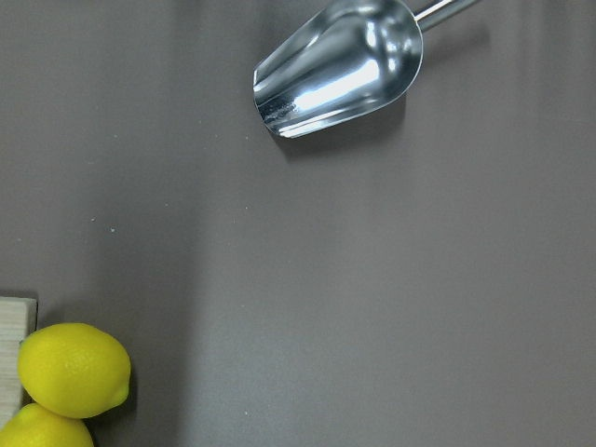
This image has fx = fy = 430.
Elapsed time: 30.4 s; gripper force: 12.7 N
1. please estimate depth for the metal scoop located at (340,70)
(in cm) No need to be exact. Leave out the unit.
36
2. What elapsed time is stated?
30.4 s
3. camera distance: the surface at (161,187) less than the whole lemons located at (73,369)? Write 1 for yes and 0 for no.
0
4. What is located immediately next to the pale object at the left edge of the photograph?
The yellow lemons
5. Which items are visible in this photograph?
A shiny scoop, two yellow lemons and part of a pale, light-coloured object are visible on a grey surface.
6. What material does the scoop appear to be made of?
The scoop appears to be made of polished metal.
